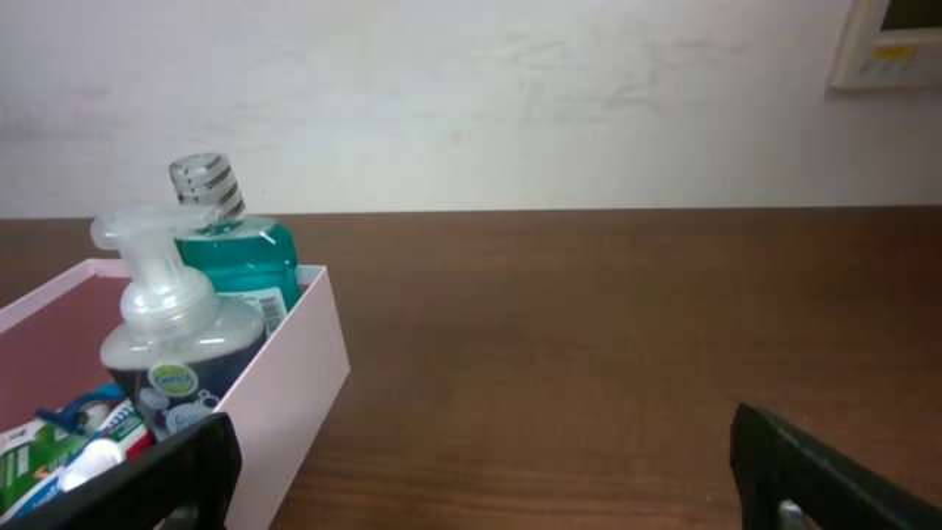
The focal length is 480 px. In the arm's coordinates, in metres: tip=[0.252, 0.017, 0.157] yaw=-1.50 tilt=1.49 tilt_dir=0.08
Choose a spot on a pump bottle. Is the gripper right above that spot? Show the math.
Pump bottle: pixel (170, 346)
Spot straight below the gripper: below the image
Error right in the image ≈ -0.157 m
Error up in the image ≈ 0.126 m
Image right, in the arm's axes = (cos(yaw), sin(yaw)) = (cos(-1.50), sin(-1.50)) = (0.071, -0.997)
Image up, in the arm's axes = (-sin(yaw), cos(yaw)) = (0.997, 0.071)
Move = error right · image right + error up · image up = -0.157 · (0.071, -0.997) + 0.126 · (0.997, 0.071) = (0.114, 0.165) m
Target = tip + move = (0.252, 0.017) + (0.114, 0.165) = (0.366, 0.182) m
Distance to move = √(0.114² + 0.165²) = 0.201 m
Lined up (within 0.02 m)? 0.201 ≥ 0.02, so no
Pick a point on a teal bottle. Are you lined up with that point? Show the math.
Teal bottle: pixel (237, 251)
Spot straight below the gripper: below the image
Error right in the image ≈ -0.137 m
Error up in the image ≈ 0.178 m
Image right, in the arm's axes = (cos(yaw), sin(yaw)) = (cos(-1.50), sin(-1.50)) = (0.071, -0.997)
Image up, in the arm's axes = (-sin(yaw), cos(yaw)) = (0.997, 0.071)
Move = error right · image right + error up · image up = -0.137 · (0.071, -0.997) + 0.178 · (0.997, 0.071) = (0.168, 0.149) m
Target = tip + move = (0.252, 0.017) + (0.168, 0.149) = (0.420, 0.166) m
Distance to move = √(0.168² + 0.149²) = 0.225 m
Lined up (within 0.02 m)? 0.225 ≥ 0.02, so no
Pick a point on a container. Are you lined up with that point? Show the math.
Container: pixel (287, 389)
Spot straight below the gripper: below the image
Error right in the image ≈ -0.111 m
Error up in the image ≈ 0.140 m
Image right, in the arm's axes = (cos(yaw), sin(yaw)) = (cos(-1.50), sin(-1.50)) = (0.071, -0.997)
Image up, in the arm's axes = (-sin(yaw), cos(yaw)) = (0.997, 0.071)
Move = error right · image right + error up · image up = -0.111 · (0.071, -0.997) + 0.140 · (0.997, 0.071) = (0.132, 0.121) m
Target = tip + move = (0.252, 0.017) + (0.132, 0.121) = (0.384, 0.138) m
Distance to move = √(0.132² + 0.121²) = 0.179 m
Lined up (within 0.02 m)? 0.179 ≥ 0.02, so no
